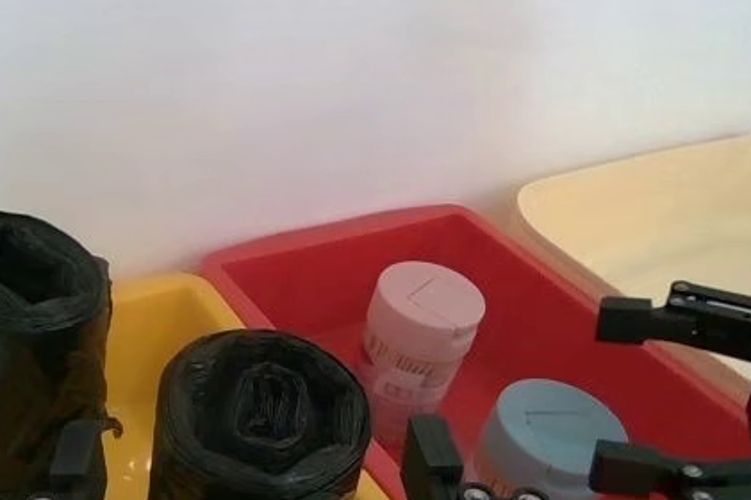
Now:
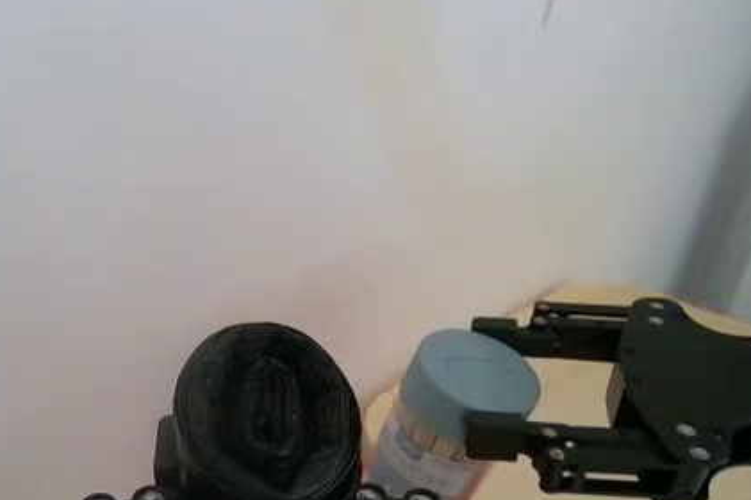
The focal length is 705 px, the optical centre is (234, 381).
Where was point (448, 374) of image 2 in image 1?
moved
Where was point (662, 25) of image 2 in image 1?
out of view
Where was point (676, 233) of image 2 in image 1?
out of view
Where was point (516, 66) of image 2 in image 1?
out of view
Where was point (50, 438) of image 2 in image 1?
[209, 69]
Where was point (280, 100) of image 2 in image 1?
out of view
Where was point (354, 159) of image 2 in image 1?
out of view
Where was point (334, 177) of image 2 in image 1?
out of view
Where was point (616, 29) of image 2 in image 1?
out of view
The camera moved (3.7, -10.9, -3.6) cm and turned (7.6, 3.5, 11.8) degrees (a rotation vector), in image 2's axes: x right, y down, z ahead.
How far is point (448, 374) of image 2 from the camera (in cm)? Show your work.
Same point in image 1: it moved, so can't triangulate
Estimated depth ~ 25.5 cm
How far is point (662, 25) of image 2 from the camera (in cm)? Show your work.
Same point in image 1: out of view, so can't triangulate
Estimated depth ~ 53.3 cm
